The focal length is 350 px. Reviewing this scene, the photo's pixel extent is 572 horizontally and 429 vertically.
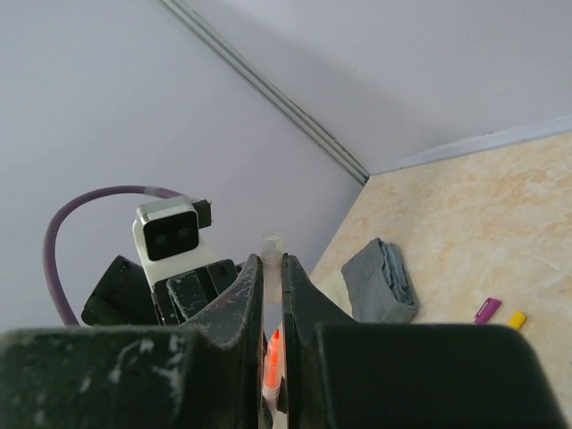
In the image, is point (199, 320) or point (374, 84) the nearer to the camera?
point (199, 320)

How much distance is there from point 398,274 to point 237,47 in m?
0.657

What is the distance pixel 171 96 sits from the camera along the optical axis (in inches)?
32.36

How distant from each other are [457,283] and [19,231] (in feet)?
2.683

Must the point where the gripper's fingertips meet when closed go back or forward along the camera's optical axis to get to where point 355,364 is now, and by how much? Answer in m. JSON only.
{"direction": "back", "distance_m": 0.113}

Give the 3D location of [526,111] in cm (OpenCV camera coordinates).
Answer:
(39.4, -17.3, 56.6)

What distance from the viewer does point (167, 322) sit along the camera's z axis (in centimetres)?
25.2

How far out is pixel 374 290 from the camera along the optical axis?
575mm

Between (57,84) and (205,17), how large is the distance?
36.2 centimetres

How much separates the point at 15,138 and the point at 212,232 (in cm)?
44.7

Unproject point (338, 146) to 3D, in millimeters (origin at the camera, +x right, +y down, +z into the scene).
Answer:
(145, -197, 971)

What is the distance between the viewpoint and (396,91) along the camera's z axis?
693mm

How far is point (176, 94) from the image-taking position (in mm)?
826

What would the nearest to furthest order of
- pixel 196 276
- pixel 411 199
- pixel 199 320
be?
pixel 199 320 → pixel 196 276 → pixel 411 199

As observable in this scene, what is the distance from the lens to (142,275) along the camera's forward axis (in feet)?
1.069

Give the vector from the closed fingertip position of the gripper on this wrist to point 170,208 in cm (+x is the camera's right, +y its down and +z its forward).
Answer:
(-8.4, -2.7, 11.5)

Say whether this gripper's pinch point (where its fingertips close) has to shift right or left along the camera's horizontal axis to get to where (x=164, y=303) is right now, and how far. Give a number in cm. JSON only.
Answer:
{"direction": "left", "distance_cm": 8.5}

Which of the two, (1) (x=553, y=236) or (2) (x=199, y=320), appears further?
(1) (x=553, y=236)

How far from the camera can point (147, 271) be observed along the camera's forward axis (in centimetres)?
27.0

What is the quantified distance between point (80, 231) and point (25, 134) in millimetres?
226

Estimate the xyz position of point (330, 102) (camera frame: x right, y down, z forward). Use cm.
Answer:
(10.7, -27.7, 84.2)

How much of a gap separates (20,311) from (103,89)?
0.496 meters

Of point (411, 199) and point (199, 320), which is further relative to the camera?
point (411, 199)

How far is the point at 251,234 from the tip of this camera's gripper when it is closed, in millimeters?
743

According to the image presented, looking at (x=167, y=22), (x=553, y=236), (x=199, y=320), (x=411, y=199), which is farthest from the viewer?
(x=167, y=22)

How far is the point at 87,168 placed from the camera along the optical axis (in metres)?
0.752

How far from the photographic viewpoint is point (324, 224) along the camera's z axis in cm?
96.7
